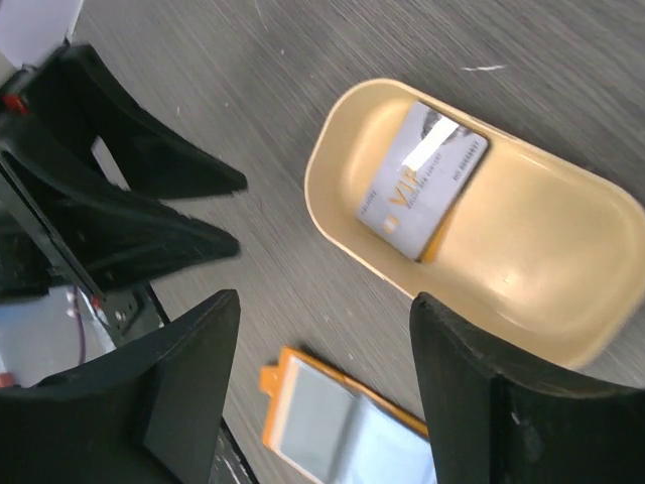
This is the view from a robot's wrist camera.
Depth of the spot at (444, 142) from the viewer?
258 mm
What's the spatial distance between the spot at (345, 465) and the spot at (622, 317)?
222 mm
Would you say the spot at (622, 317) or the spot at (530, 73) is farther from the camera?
The spot at (530, 73)
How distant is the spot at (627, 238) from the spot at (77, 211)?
272 mm
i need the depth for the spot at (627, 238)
213 mm
